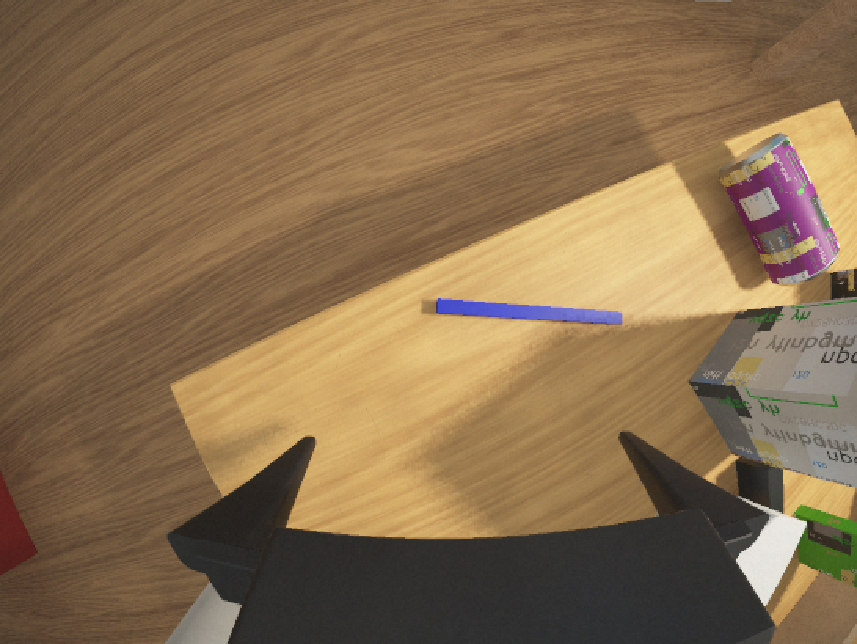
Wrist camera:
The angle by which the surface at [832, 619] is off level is 90°.
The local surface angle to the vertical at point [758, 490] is 0°.
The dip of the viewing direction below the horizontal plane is 85°.
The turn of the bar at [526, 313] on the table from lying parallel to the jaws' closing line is 3°.
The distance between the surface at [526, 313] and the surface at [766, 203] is 0.209 m.
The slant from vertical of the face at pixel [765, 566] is 90°.
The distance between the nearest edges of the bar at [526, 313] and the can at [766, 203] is 0.143 m.
